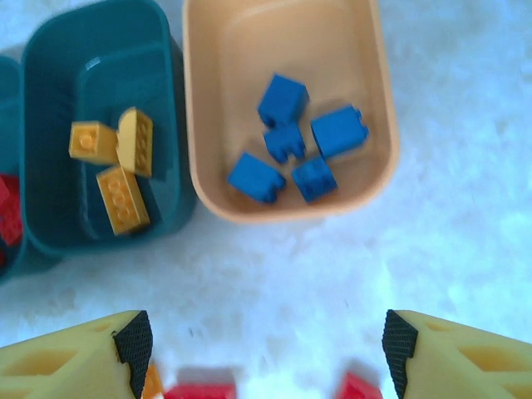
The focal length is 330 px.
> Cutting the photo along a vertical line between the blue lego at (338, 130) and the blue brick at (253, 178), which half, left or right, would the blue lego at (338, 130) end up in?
right
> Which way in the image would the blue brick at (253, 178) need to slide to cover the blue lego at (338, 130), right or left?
right
